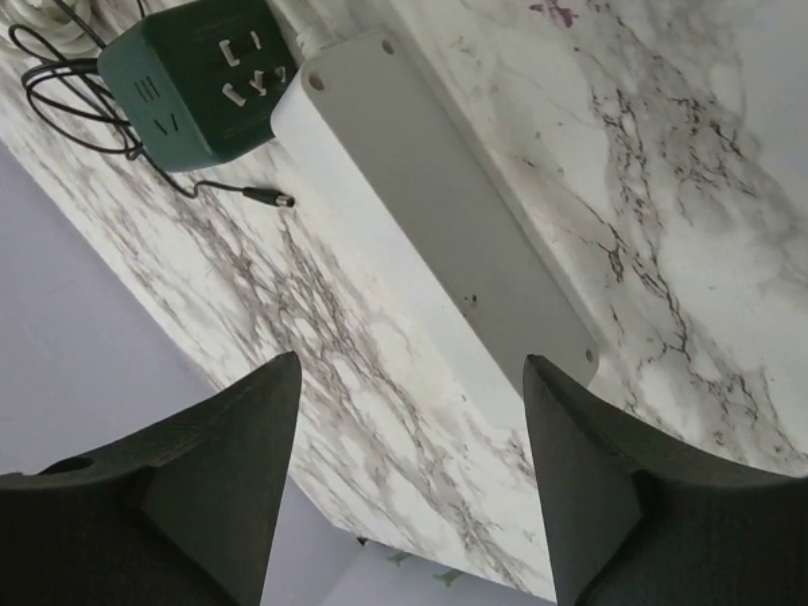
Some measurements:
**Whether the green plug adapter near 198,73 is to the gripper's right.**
no

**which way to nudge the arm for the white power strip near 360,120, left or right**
left

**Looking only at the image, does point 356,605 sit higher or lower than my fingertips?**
lower

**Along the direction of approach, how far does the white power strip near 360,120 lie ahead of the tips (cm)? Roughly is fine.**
8 centimetres

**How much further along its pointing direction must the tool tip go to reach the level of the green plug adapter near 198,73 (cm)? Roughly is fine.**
11 centimetres

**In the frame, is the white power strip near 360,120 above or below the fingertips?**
above

